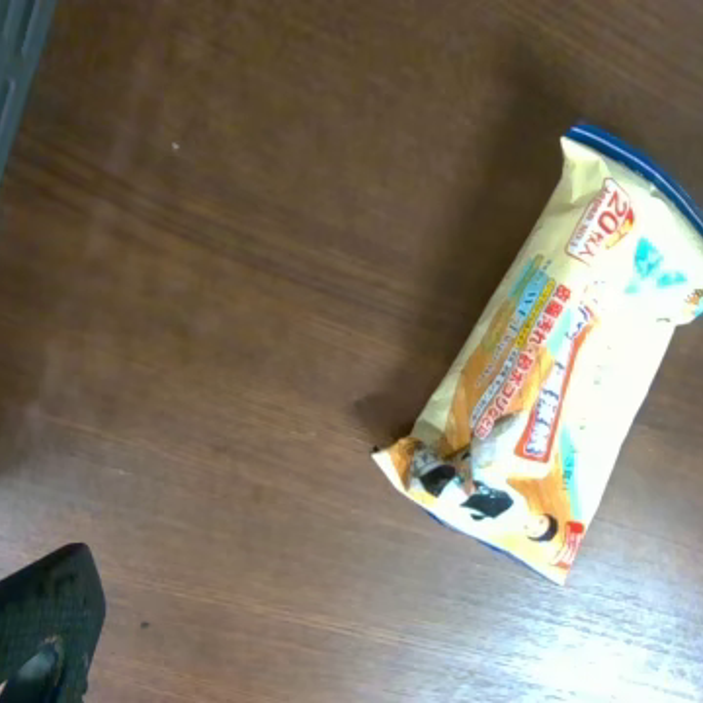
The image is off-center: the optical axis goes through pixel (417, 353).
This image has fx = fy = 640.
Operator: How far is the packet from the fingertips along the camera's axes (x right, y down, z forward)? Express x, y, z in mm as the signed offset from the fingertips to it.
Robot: (41, 16, 200)
